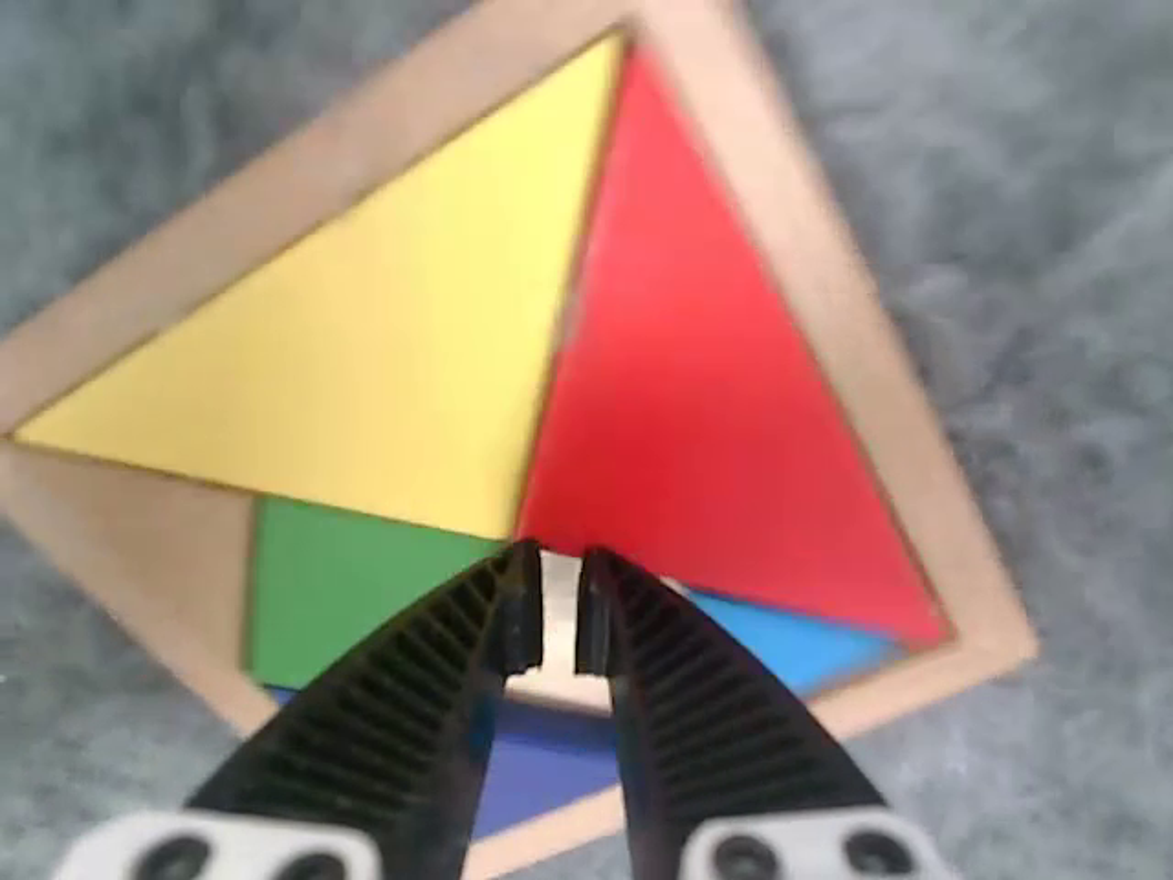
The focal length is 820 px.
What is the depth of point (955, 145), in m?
0.11
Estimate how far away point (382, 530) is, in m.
0.12
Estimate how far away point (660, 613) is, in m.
0.11
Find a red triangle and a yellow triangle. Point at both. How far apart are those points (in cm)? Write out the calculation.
Red triangle: at (699, 453), depth ≈ 11.6 cm
Yellow triangle: at (363, 374), depth ≈ 11.0 cm
Difference across the image ≈ 4.6 cm
Depth difference = 11.6 - 11.0 = 0.6 cm
Total distance = √(difference across the image² + depth difference²) = √(4.6² + 0.6²) = 4.6 cm
